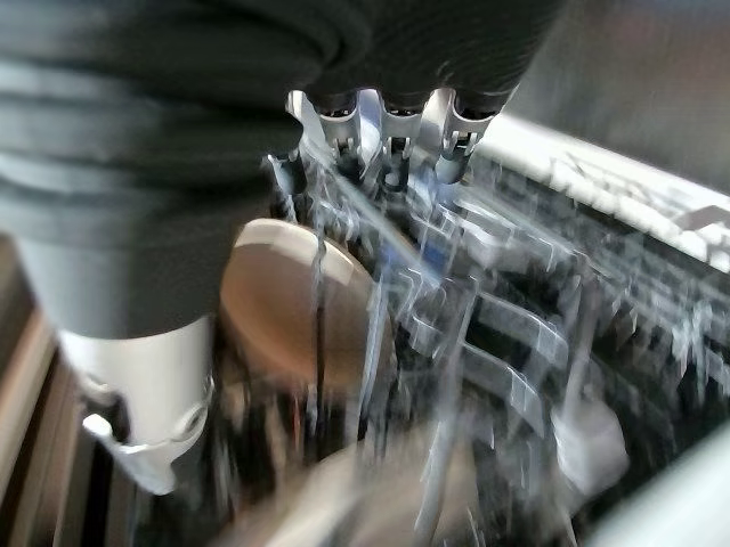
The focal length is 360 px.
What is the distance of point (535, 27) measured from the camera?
62mm

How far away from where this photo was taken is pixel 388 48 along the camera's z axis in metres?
0.06

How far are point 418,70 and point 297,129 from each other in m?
0.03

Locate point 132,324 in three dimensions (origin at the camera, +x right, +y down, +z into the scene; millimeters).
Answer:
(-41, 6, 69)

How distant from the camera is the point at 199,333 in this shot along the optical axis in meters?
0.08

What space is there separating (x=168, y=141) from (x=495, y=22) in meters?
0.06

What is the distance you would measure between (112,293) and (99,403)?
0.04 meters

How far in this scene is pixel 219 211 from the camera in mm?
61

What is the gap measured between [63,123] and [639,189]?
0.33 m

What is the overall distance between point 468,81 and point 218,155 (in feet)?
0.17

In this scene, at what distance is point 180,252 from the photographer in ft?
0.21

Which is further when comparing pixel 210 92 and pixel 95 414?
pixel 95 414

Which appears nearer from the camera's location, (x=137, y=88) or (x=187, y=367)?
(x=137, y=88)

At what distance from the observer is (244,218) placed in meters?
0.07

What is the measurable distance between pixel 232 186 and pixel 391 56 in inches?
1.45

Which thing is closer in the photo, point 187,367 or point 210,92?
point 210,92

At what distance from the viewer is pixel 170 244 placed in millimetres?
61

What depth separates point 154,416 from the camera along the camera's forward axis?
0.09 meters

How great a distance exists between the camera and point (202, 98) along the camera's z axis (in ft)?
0.17

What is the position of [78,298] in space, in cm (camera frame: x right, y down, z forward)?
(-4.7, 0.1, 6.3)

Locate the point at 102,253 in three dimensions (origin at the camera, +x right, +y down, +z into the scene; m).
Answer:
(-0.039, -0.006, 0.058)
